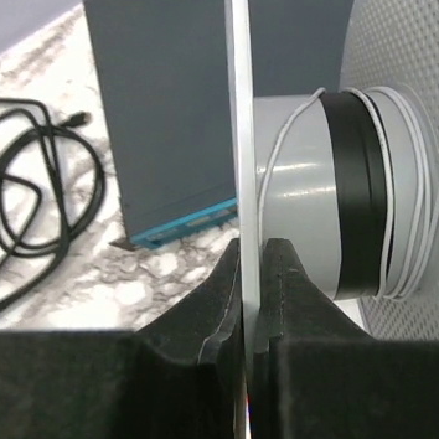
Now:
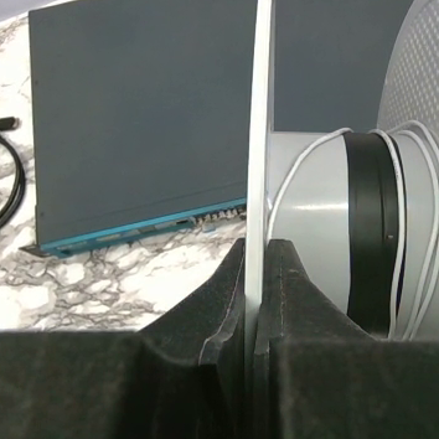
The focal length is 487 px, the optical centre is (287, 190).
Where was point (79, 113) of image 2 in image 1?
[149, 95]
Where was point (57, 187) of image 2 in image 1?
[138, 176]
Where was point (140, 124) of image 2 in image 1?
[214, 97]
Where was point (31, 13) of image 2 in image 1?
[85, 1]
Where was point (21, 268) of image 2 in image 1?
[114, 264]
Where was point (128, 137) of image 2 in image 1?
[203, 112]
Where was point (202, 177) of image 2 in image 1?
hidden
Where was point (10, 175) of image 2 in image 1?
[89, 171]
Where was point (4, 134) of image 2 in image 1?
[77, 130]
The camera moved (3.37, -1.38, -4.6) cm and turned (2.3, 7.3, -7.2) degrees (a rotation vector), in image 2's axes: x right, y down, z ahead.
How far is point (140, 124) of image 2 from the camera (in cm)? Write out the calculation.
In image 1: (214, 97)
Lens distortion: small
Corrected for the turn = (214, 97) rotated by (-2.3, -7.3, 7.2) degrees = (161, 102)
Parallax in y = 102 - 124 = -22 px
Pixels from centre = 102 - 190 = -88 px
Depth = (focal length · move down - pixels from centre · move ahead) / parallax = (487 · (-1.38) - (-88) · (-4.6)) / (-22) = (-672.06 - 404.8) / (-22) = -1076.86 / (-22) = 48.9 cm
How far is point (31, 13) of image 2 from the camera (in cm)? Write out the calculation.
In image 1: (85, 1)
Lens distortion: small
Corrected for the turn = (85, 1) rotated by (-2.3, -7.3, 7.2) degrees = (38, -16)
Parallax in y = -16 - 13 = -29 px
Pixels from centre = -16 - 190 = -206 px
Depth = (focal length · move down - pixels from centre · move ahead) / parallax = (487 · (-1.38) - (-206) · (-4.6)) / (-29) = (-672.06 - 947.6) / (-29) = -1619.66 / (-29) = 55.9 cm
